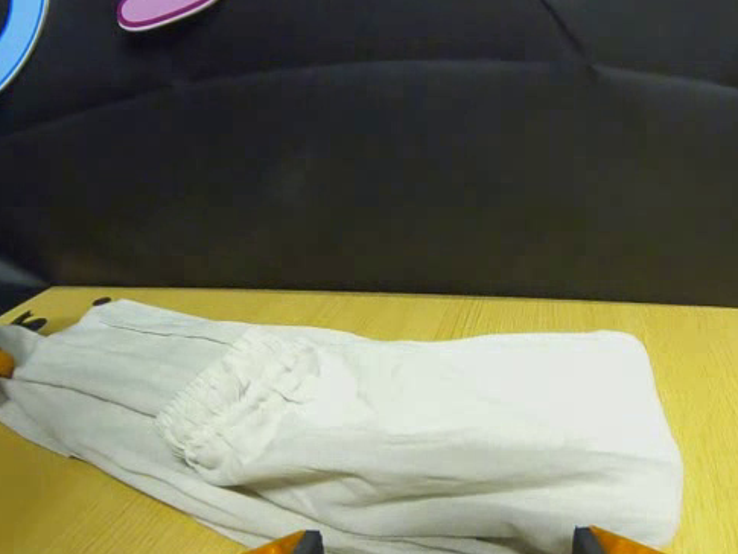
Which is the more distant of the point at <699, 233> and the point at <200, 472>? I'd go with the point at <699, 233>.
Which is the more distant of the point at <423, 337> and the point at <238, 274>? I'd go with the point at <238, 274>.
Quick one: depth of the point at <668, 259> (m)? 0.356 m, roughly.
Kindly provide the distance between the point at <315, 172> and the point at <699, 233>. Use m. The distance is about 0.331 m.
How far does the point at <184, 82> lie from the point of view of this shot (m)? That's 0.393 m.
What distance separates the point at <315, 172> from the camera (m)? 0.417 m or so.
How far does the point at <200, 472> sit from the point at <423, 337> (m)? Close to 0.223 m.
